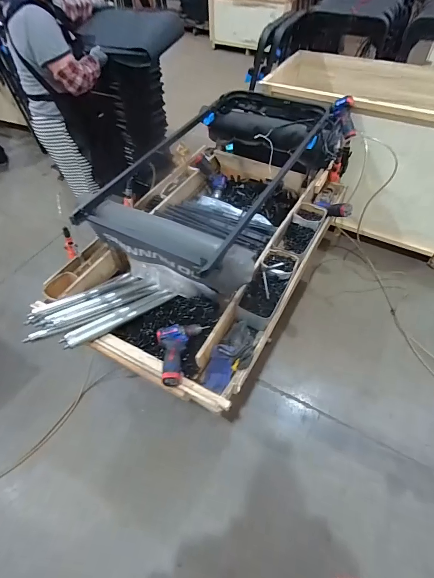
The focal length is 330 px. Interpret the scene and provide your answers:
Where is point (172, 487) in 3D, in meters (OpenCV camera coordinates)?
(-0.180, 0.806, 1.307)

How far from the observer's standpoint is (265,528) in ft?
3.999

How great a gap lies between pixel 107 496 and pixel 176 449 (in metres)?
0.321

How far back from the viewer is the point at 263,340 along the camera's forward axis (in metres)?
1.042

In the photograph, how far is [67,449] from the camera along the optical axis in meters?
1.398

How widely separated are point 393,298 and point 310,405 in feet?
2.649

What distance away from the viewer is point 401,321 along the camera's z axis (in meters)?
1.767

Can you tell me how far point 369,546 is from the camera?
3.970ft

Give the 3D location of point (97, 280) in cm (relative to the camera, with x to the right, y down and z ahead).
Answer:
(-44.4, -3.1, 120.2)

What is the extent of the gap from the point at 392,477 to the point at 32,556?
1.398 m

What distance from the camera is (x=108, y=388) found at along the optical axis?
154.8cm

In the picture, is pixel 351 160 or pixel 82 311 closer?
pixel 82 311

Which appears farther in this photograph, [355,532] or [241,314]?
[355,532]

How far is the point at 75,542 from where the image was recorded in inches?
47.90

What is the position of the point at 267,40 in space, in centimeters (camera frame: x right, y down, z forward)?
(26.7, -132.2, 174.4)

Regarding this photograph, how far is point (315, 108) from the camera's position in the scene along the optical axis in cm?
143.7

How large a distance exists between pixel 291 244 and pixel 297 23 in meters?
1.445

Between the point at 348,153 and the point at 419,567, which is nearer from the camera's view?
the point at 419,567

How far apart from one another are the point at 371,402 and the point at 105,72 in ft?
7.027

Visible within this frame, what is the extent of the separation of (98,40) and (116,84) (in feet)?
0.678

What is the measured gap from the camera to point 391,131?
1649 mm

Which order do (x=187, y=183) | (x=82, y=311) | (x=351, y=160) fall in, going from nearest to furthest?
(x=82, y=311)
(x=187, y=183)
(x=351, y=160)

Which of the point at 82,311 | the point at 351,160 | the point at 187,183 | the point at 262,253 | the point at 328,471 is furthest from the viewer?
the point at 351,160
